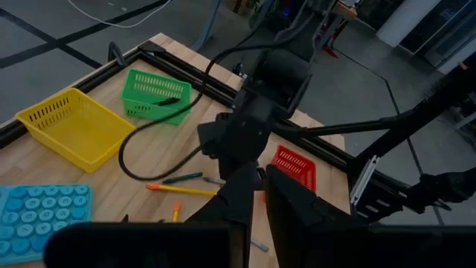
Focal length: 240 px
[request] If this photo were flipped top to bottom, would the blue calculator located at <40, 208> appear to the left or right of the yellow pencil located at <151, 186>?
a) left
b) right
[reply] a
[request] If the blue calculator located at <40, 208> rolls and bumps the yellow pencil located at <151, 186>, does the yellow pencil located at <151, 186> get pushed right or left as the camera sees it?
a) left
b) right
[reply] b
